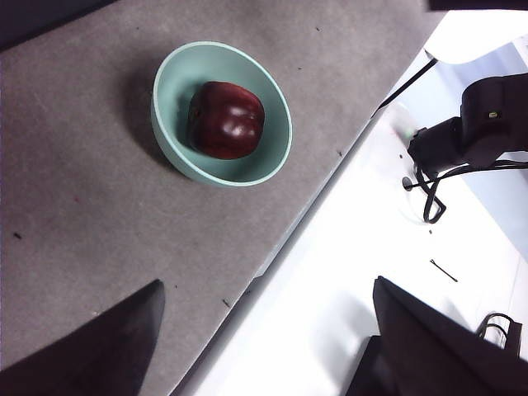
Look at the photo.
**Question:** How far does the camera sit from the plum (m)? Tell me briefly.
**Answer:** Seen from the camera, the plum lies at a depth of 0.290 m.

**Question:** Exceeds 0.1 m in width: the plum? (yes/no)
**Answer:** No.

